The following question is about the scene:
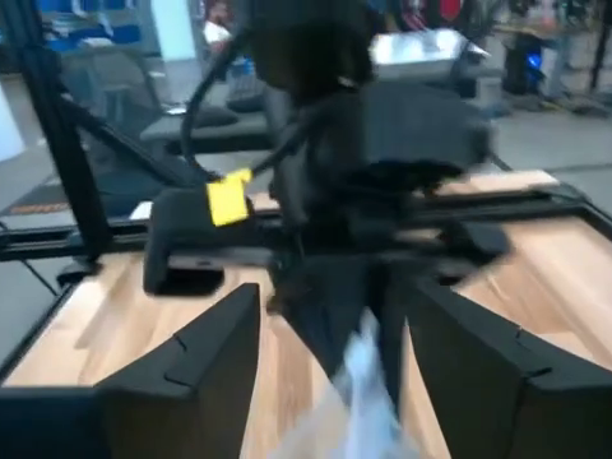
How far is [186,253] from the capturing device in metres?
0.17

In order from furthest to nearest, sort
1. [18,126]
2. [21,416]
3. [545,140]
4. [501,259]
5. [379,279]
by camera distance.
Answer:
[18,126]
[545,140]
[501,259]
[379,279]
[21,416]

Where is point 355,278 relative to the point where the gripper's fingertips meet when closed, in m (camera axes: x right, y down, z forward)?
(0.014, 0.003, 0.073)

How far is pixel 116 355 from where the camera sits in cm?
44.1

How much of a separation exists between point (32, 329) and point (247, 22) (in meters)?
0.48

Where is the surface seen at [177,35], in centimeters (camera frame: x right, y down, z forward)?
(-138.6, -209.8, 442.6)

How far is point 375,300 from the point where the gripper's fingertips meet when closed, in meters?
0.08

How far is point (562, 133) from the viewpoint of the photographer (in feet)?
11.39

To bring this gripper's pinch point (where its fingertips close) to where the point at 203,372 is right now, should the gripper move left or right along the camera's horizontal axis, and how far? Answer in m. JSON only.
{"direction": "left", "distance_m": 0.022}

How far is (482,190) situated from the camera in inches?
27.43

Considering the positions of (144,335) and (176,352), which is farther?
(144,335)

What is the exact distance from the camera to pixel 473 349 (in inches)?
2.88

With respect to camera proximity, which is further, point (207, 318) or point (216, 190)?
point (216, 190)

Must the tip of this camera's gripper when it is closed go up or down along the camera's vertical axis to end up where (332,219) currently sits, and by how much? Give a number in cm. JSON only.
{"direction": "up", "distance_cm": 2.3}

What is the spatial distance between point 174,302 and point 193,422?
19.15 inches

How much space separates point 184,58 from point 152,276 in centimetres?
493.4

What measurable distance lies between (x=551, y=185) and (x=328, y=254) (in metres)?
0.64

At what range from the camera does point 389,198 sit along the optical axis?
202 millimetres

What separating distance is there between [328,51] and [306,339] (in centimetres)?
13.8

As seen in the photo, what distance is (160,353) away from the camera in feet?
0.22

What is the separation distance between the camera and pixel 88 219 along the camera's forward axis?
0.61 m

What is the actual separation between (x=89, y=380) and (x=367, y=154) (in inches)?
15.40

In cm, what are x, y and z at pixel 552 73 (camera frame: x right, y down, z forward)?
(242.7, -153.8, 413.0)

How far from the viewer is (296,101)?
22.3 cm

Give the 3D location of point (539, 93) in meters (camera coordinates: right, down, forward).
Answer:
(2.400, -1.395, 4.308)

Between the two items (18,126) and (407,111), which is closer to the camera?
(407,111)

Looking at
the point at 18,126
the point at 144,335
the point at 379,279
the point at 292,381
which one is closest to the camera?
the point at 379,279
